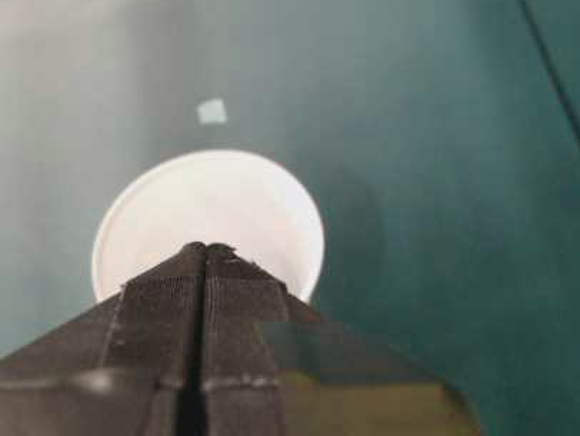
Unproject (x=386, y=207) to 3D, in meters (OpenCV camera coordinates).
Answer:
(0.041, -0.004, 0.382)

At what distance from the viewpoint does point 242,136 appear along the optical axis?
0.410 m

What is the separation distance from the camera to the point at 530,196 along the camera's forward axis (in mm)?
378

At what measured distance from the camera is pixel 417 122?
404 mm

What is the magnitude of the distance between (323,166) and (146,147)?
0.271 ft

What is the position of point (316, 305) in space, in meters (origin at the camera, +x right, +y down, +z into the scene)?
(0.011, 0.035, 0.361)

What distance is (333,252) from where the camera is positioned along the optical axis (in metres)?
0.373

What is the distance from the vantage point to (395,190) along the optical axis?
386 mm

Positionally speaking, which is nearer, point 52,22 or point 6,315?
point 6,315

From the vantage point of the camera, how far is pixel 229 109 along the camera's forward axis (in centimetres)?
41.9

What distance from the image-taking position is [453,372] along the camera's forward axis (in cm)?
34.0

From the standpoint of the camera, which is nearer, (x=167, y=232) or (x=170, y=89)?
(x=167, y=232)

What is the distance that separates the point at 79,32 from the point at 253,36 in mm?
91

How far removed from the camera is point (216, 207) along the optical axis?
0.333 metres

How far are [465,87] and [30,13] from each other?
227 millimetres

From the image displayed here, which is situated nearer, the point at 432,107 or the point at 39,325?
the point at 39,325

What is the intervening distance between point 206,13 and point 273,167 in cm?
17.3

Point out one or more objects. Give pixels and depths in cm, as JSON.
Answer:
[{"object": "paper cup", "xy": [202, 203], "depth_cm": 33.2}]
